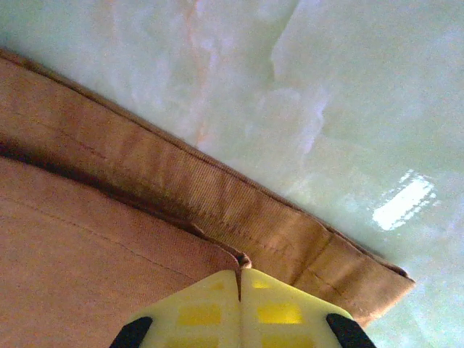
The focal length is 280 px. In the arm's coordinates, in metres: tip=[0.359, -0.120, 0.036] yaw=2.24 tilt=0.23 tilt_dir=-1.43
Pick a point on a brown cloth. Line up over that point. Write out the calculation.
Brown cloth: at (59, 127)
Spot straight below the gripper: (247, 255)
Error right in the picture ≈ -0.073 m
Error up in the picture ≈ 0.049 m
Picture right, in the arm's axes = (cos(yaw), sin(yaw)) = (cos(2.24), sin(2.24)) = (-0.620, 0.784)
Picture up, in the arm's axes = (-sin(yaw), cos(yaw)) = (-0.784, -0.620)
Move = error right × picture right + error up × picture up = -0.073 × (-0.620, 0.784) + 0.049 × (-0.784, -0.620) = (0.007, -0.088) m
Goal = tip + move = (0.359, -0.120) + (0.007, -0.088) = (0.366, -0.208) m
Distance to move = √(0.007² + (-0.088)²) = 0.088 m
Lined up to begin with (within 0.02 m)? 0.088 ≥ 0.02, so no
